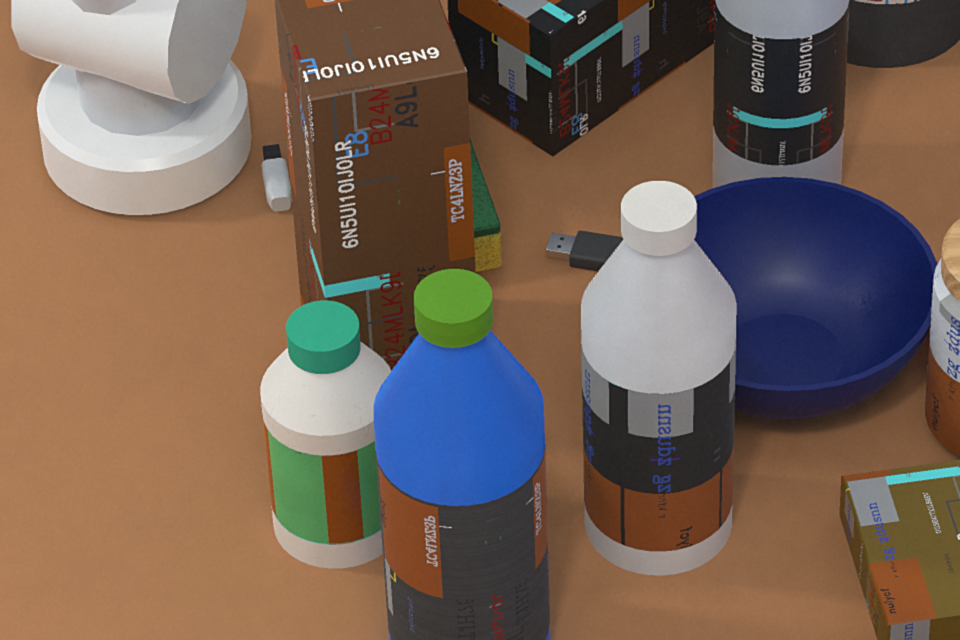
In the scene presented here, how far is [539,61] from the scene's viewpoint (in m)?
1.817

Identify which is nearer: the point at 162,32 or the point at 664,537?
the point at 664,537

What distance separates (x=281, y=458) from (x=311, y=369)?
0.161 feet

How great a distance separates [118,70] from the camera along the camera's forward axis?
1781 mm

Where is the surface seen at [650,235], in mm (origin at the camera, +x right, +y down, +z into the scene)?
(67, -33, 1547)

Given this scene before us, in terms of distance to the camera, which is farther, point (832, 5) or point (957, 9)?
point (957, 9)

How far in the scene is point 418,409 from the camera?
151.3cm

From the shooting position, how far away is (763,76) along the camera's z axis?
68.85 inches

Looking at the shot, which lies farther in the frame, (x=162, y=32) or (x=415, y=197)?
(x=162, y=32)

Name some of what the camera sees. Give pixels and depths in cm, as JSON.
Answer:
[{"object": "bottle", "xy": [462, 476], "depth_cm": 151.7}]

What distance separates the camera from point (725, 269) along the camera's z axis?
1.770 m

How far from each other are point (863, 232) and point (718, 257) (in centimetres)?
6.6

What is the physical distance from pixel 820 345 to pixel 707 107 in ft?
0.567

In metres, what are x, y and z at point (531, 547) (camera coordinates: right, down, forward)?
(0.021, 0.091, 1.566)

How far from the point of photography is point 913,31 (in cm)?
187.8

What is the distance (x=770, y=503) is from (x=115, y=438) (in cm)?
29.0

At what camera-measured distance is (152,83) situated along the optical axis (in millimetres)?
1777

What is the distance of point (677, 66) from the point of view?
6.211 feet
